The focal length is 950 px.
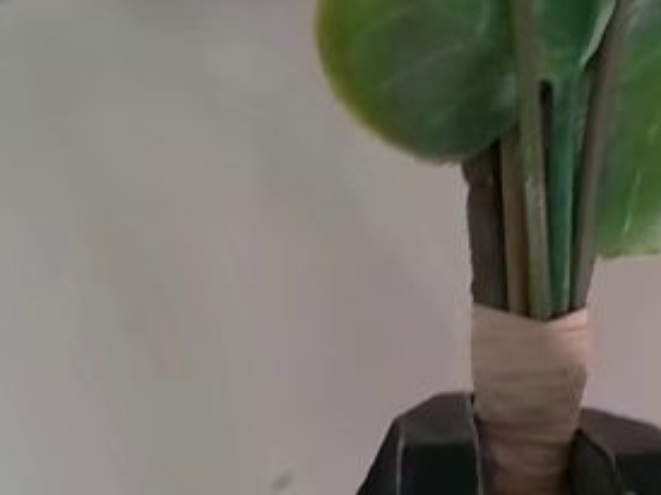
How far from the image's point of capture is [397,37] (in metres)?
0.086

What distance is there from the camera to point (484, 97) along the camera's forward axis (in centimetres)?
8.5

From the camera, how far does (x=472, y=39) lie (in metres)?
0.085

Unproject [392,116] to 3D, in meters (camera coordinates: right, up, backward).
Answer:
(0.006, 0.012, -0.087)

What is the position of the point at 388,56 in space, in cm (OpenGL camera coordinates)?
(0.5, 1.7, -8.6)

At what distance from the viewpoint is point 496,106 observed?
0.280 feet

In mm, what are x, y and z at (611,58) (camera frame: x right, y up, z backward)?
(26, 17, -86)

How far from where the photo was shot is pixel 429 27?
0.085m

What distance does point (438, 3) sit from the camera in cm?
8.5

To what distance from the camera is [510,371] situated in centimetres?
8.6

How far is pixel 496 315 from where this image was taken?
87mm

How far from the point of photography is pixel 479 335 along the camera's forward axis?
8.7 centimetres
